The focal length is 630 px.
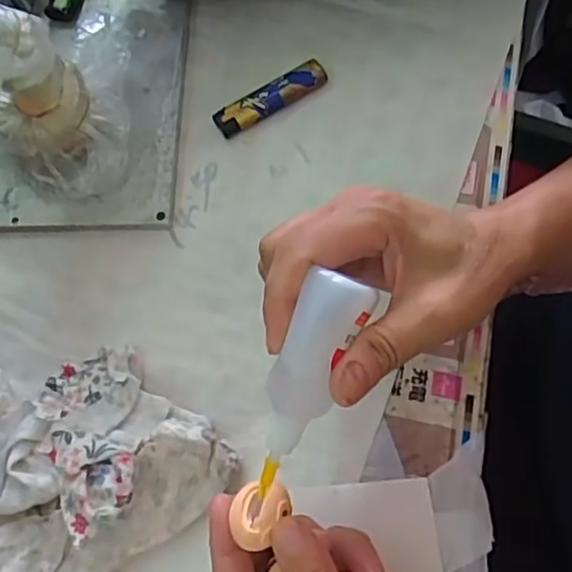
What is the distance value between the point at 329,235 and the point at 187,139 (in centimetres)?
20.0

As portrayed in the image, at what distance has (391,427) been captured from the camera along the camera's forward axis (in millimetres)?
359

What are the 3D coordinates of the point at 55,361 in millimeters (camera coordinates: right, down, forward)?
(-139, 44, 381)

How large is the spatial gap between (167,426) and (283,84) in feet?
0.752

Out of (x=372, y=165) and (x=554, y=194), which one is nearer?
(x=554, y=194)

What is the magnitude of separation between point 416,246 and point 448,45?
218 mm

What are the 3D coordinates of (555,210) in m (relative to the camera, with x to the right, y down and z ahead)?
(0.133, -0.039, 0.320)

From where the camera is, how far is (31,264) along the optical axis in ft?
1.312

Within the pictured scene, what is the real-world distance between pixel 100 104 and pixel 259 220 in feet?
0.422

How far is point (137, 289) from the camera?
15.31 inches

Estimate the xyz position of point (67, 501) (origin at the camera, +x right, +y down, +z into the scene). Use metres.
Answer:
(-0.111, 0.107, 0.324)

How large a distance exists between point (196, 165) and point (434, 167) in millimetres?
153

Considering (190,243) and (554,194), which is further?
(190,243)

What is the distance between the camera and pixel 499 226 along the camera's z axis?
0.998 ft

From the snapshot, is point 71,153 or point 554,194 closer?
point 554,194

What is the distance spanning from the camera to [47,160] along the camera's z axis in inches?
15.46

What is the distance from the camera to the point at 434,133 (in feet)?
1.337

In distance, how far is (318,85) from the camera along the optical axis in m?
0.418

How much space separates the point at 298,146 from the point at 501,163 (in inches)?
5.09

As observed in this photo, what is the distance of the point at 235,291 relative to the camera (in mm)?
390

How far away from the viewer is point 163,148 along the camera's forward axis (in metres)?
0.408
